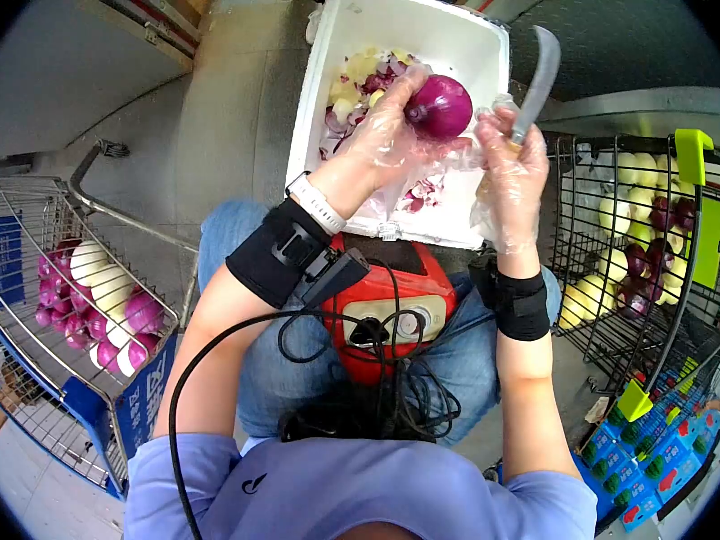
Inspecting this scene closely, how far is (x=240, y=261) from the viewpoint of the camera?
0.239 metres

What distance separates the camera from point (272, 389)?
0.334 m

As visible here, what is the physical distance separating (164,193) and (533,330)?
1.082 meters

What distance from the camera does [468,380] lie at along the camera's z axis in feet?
1.217

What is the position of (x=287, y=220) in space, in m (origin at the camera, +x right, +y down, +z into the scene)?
(-0.063, -0.043, 0.233)

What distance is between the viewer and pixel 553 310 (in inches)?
13.53

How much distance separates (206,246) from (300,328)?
6.16 inches

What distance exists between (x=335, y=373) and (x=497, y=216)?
0.297m

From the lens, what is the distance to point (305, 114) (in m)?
0.473

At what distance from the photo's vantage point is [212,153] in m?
0.758

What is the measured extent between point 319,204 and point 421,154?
0.429 feet

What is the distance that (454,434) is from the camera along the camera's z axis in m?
0.392

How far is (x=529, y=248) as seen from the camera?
0.794 ft

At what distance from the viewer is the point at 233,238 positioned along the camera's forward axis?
0.279 metres

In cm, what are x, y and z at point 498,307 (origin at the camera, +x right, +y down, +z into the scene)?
(17.1, 4.7, 30.8)

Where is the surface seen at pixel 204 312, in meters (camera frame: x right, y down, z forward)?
(-0.152, 0.042, 0.237)
